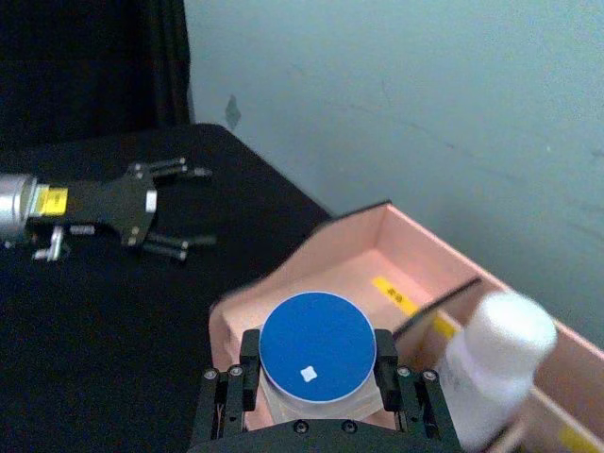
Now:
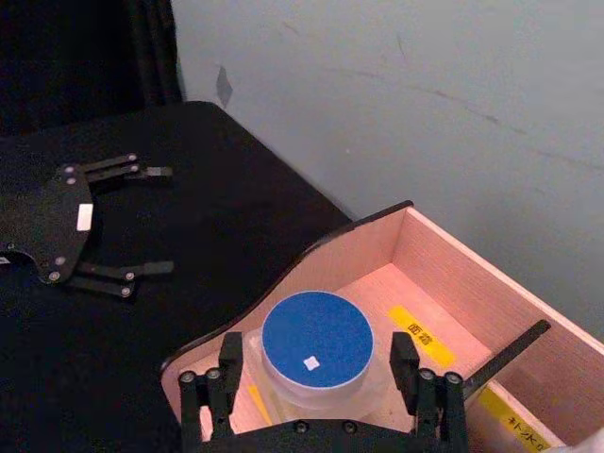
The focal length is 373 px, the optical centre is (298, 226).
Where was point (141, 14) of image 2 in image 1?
[161, 49]
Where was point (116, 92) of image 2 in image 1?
[133, 114]
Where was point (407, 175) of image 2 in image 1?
[388, 187]
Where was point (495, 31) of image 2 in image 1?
[450, 83]
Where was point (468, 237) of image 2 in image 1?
[435, 235]
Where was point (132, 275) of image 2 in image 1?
[187, 243]
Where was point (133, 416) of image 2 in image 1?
[171, 363]
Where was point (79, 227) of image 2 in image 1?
[147, 209]
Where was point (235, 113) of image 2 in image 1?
[241, 135]
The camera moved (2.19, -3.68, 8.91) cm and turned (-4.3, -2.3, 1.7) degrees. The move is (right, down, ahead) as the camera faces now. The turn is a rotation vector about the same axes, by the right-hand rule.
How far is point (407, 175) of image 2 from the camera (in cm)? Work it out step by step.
In image 1: (388, 187)
Lens distortion: small
Without the rotation = (388, 187) rotated by (4.3, 2.3, -1.7) degrees = (403, 155)
Shift in y = 155 - 175 = -20 px
Pixels from centre = 155 - 226 = -71 px
Depth = (focal length * move down - pixels from centre * move ahead) / shift = (373 * (-3.68) - (-71) * 8.91) / (-20) = (-1372.64 - (-632.61)) / (-20) = -740.03 / (-20) = 37.0 cm
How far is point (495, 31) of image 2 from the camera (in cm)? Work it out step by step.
In image 1: (450, 83)
Lens distortion: small
Without the rotation = (450, 83) rotated by (4.3, 2.3, -1.7) degrees = (468, 42)
Shift in x = 468 - 495 = -27 px
Pixels from centre = 468 - 298 = 170 px
Depth = (focal length * move right - pixels from centre * move ahead) / shift = (373 * 2.19 - 170 * 8.91) / (-27) = (816.87 - 1514.7) / (-27) = -697.83 / (-27) = 25.8 cm
